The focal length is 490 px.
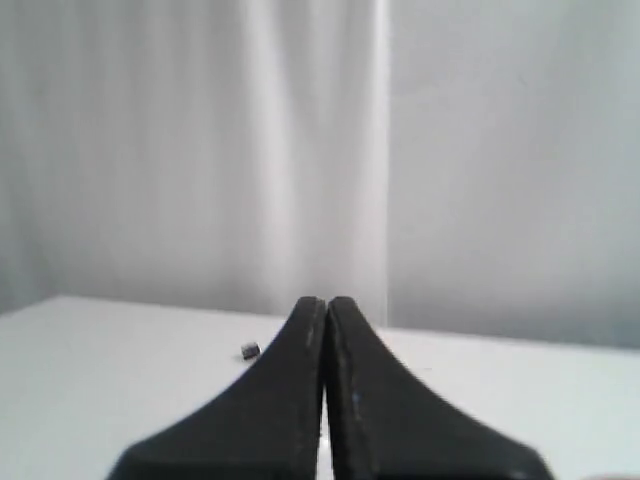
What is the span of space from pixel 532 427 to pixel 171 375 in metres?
0.47

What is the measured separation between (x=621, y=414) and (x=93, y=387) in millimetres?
654

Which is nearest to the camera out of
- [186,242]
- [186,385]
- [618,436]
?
[618,436]

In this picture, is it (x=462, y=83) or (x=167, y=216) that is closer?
(x=462, y=83)

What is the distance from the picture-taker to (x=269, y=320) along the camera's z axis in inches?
34.98

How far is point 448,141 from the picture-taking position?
776mm

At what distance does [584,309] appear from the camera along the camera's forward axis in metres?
0.76

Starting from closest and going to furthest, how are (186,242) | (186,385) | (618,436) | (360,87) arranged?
(618,436) < (186,385) < (360,87) < (186,242)

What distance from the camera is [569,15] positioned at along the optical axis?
2.216ft

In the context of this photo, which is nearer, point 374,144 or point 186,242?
point 374,144

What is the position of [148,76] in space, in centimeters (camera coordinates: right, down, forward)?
(-31.3, -26.3, 91.2)

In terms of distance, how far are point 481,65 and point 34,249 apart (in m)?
1.04

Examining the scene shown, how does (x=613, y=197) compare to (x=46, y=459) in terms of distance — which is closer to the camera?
(x=46, y=459)

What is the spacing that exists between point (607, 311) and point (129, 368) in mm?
719

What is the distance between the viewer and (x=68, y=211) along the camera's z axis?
3.558 ft

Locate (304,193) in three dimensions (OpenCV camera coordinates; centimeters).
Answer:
(-2.6, -4.6, 86.8)

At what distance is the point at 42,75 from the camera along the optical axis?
101.0 cm

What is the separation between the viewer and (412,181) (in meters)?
0.81

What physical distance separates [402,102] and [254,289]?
447 mm

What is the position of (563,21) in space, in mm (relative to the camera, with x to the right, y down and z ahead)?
(334, -270, 680)

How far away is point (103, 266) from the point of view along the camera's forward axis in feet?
3.57

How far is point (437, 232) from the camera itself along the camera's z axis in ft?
2.70

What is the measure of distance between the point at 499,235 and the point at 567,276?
11.4cm
